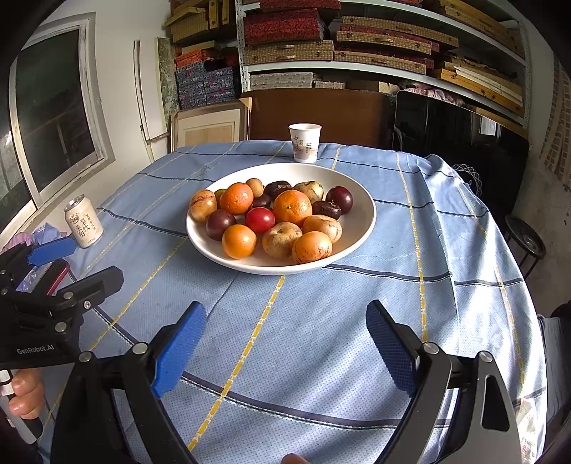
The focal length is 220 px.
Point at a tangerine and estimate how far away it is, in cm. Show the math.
Location: (292, 205)
Edge pixels: (273, 204), (312, 211)
Size in pixels = √((312 - 273)² + (211 - 204)²) = 40 px
Real size ≈ 4.6 cm
Depth = focal length × real size / size in pixels = 220 × 4.6 / 40 = 25.3 cm
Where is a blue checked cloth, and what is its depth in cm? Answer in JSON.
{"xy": [314, 390], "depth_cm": 14.7}
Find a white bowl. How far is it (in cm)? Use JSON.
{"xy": [357, 224], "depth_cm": 27.0}
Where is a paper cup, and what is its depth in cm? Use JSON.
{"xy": [304, 134], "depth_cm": 43.0}
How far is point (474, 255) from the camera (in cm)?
23.2
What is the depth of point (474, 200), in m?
0.328
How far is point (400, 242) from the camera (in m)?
0.270
